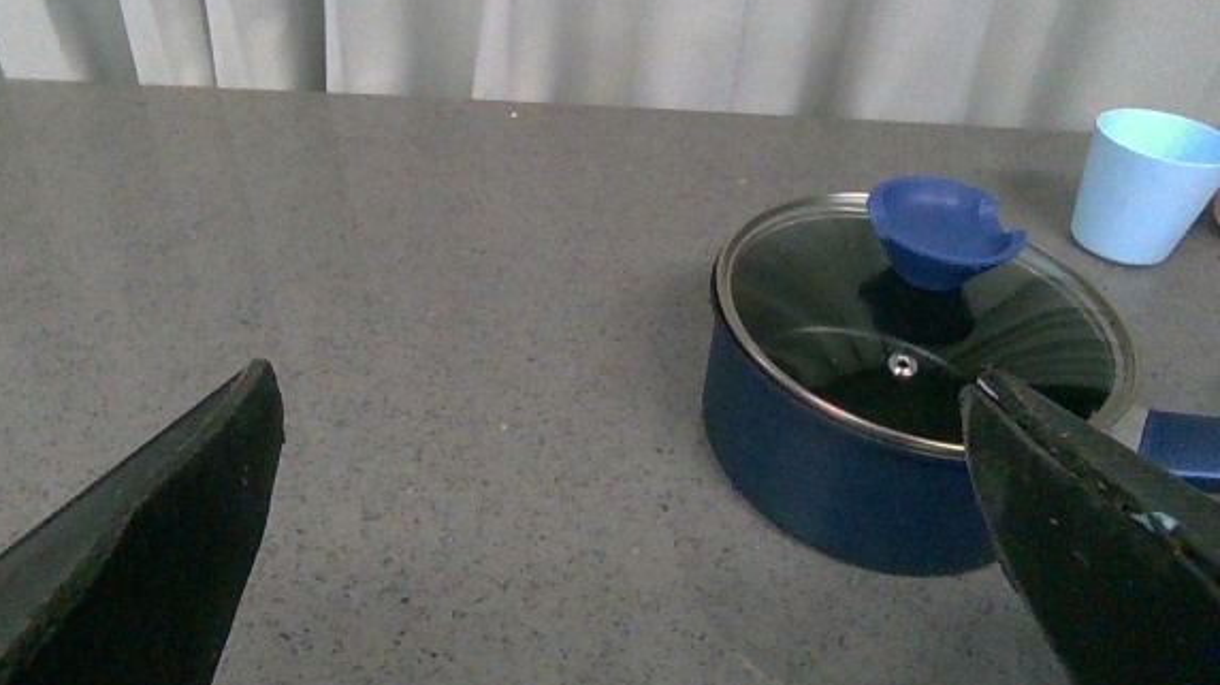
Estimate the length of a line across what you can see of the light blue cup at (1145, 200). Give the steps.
Physical size ~ 10.4 cm
Edge pixels: (1129, 263), (1168, 114)
Apparent size = sqrt((1168 - 1129)**2 + (263 - 114)**2) = 154 px
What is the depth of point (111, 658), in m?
0.07
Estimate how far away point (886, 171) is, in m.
0.65
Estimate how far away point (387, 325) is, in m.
0.48
